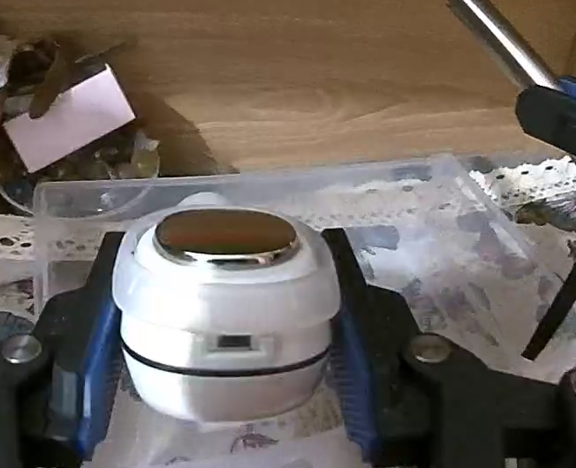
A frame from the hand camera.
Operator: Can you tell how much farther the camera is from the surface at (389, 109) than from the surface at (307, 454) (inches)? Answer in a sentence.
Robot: Depth difference is 10.1 in.
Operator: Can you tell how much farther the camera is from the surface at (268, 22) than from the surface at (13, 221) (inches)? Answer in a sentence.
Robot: Depth difference is 3.3 in.
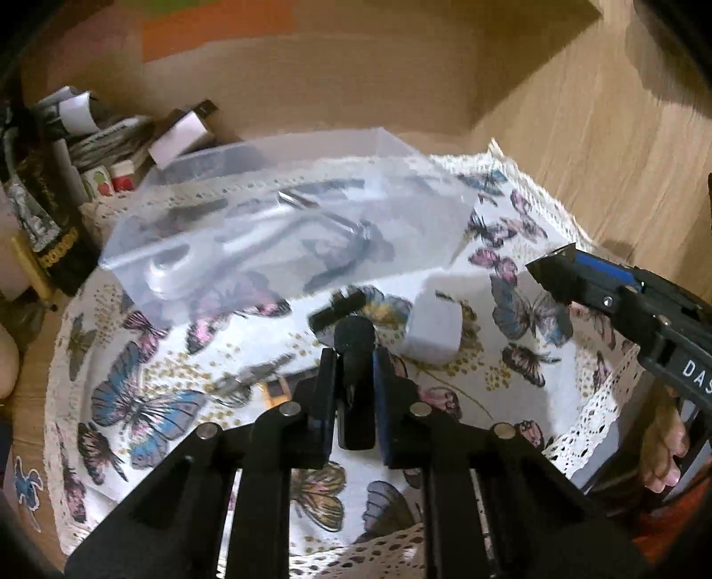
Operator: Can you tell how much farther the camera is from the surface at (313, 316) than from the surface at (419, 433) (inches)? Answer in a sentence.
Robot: Depth difference is 4.1 in.
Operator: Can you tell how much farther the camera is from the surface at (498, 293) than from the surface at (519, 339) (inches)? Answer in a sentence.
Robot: Depth difference is 1.3 in.
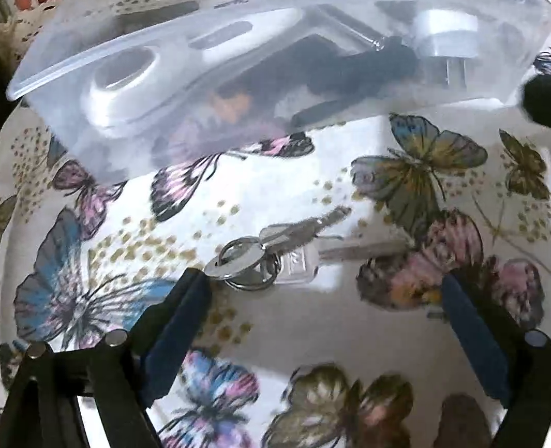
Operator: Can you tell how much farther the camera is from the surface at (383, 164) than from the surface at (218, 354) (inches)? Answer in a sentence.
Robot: Depth difference is 1.1 in.
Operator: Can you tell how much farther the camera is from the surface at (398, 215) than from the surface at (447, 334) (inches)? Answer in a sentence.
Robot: Depth difference is 0.9 in.
